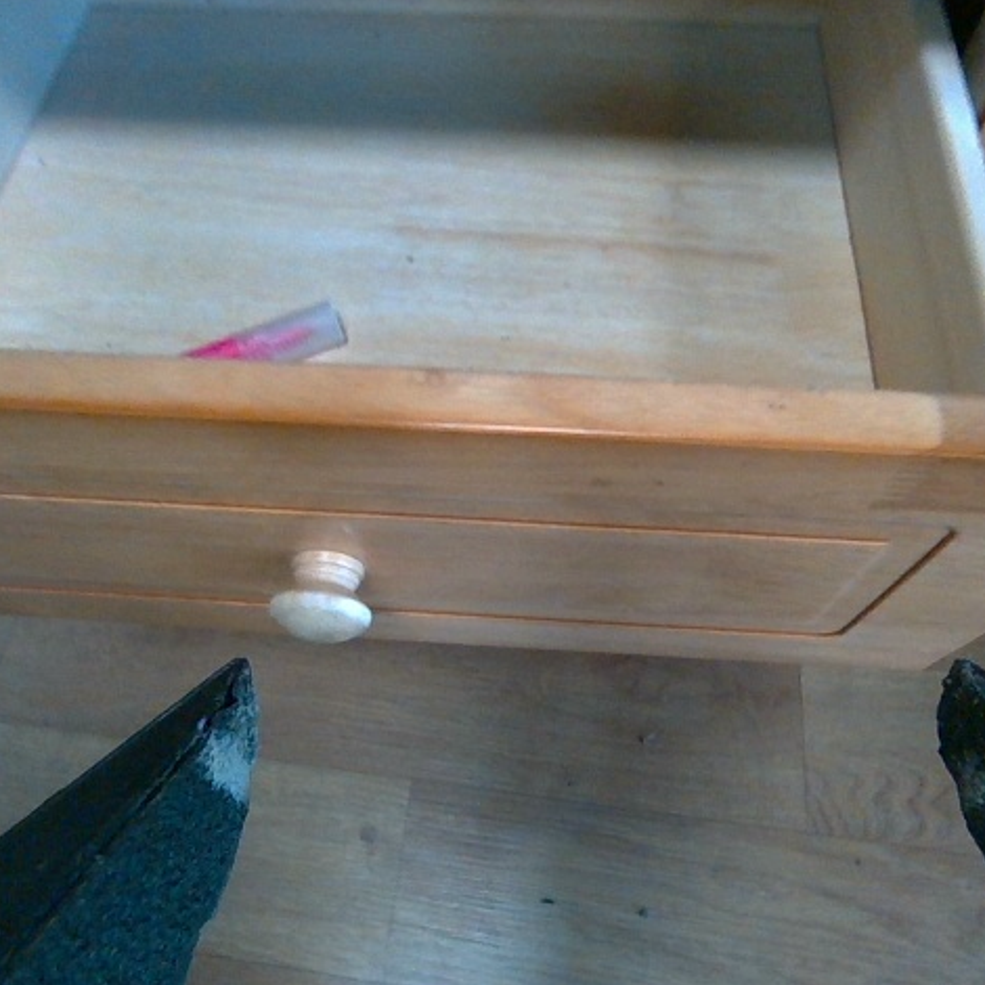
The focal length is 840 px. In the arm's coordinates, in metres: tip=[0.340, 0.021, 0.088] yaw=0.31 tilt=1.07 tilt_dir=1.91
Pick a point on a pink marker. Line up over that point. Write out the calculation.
Pink marker: pixel (267, 338)
Spot straight below the gripper: (550, 932)
Offset right in the image ≈ -0.097 m
Offset up in the image ≈ 0.157 m
Image right, in the arm's axes = (cos(yaw), sin(yaw)) = (cos(0.31), sin(0.31)) = (0.952, 0.305)
Image up, in the arm's axes = (-sin(yaw), cos(yaw)) = (-0.305, 0.952)
Move = offset right × image right + offset up × image up = -0.097 × (0.952, 0.305) + 0.157 × (-0.305, 0.952) = (-0.140, 0.120) m
New position = tip + move = (0.340, 0.021) + (-0.140, 0.120) = (0.200, 0.141) m
Distance to move = √((-0.140)² + 0.120²) = 0.184 m
Lined up before moving (within 0.02 m)? 0.184 ≥ 0.02, so no
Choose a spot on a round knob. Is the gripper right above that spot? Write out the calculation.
Round knob: pixel (321, 604)
Spot straight below the gripper: (550, 932)
Offset right in the image ≈ -0.057 m
Offset up in the image ≈ 0.048 m
Image right, in the arm's axes = (cos(yaw), sin(yaw)) = (cos(0.31), sin(0.31)) = (0.952, 0.305)
Image up, in the arm's axes = (-sin(yaw), cos(yaw)) = (-0.305, 0.952)
Move = offset right × image right + offset up × image up = -0.057 × (0.952, 0.305) + 0.048 × (-0.305, 0.952) = (-0.069, 0.028) m
New position = tip + move = (0.340, 0.021) + (-0.069, 0.028) = (0.271, 0.049) m
Distance to move = √((-0.069)² + 0.028²) = 0.074 m
Lined up (within 0.02 m)? 0.074 ≥ 0.02, so no
